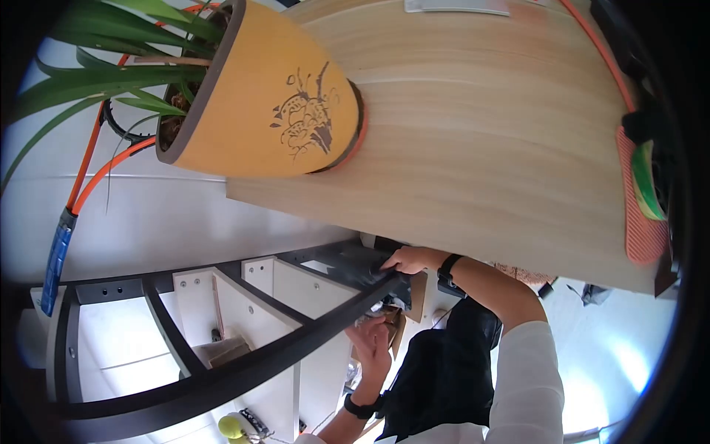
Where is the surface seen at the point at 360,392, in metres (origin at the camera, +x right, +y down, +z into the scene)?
(0.036, 0.313, 0.325)

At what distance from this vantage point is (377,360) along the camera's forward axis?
1.118 ft

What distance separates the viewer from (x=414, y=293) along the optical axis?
71.4cm

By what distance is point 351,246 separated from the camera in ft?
2.93

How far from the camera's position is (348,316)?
0.36 m

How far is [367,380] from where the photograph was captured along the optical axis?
33.0 cm

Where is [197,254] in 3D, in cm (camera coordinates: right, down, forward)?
(-28.0, 6.7, 37.8)

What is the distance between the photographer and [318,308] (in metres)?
0.45

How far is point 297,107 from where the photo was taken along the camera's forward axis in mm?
138

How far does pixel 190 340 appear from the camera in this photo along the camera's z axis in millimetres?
343

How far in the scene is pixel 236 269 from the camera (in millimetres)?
467
